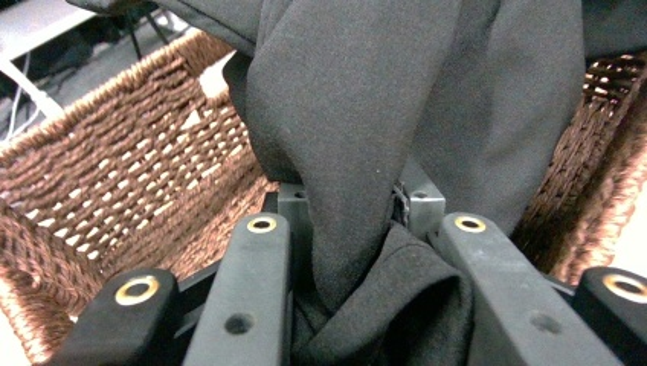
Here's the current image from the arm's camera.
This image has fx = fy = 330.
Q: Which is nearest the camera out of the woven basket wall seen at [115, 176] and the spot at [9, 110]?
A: The woven basket wall seen at [115, 176]
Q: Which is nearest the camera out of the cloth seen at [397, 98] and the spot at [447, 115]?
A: The cloth seen at [397, 98]
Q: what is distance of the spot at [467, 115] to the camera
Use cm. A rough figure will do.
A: Approximately 14 centimetres
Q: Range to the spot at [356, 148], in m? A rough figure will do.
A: Approximately 0.08 metres
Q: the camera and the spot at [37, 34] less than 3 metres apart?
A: Yes
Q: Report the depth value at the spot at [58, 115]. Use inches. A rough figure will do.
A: Approximately 8 inches
